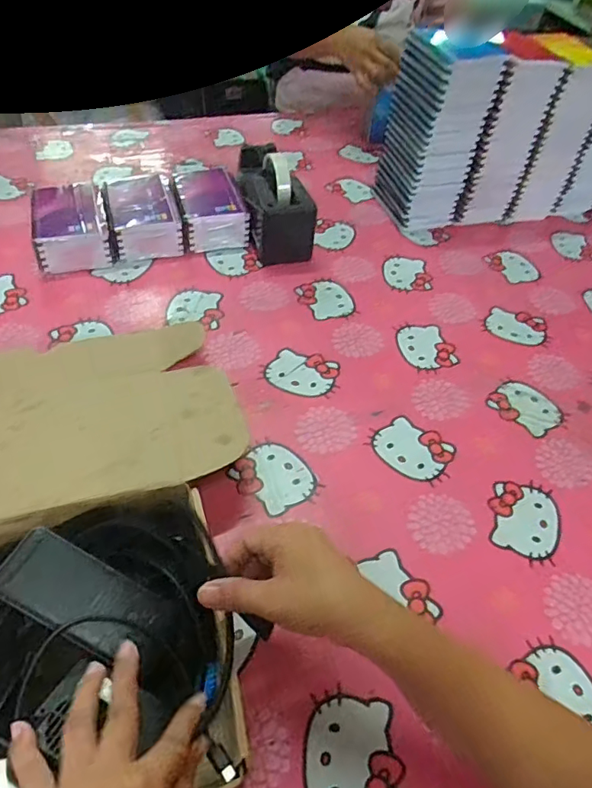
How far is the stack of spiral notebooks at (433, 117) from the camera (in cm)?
80.9
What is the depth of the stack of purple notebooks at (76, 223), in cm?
73.3
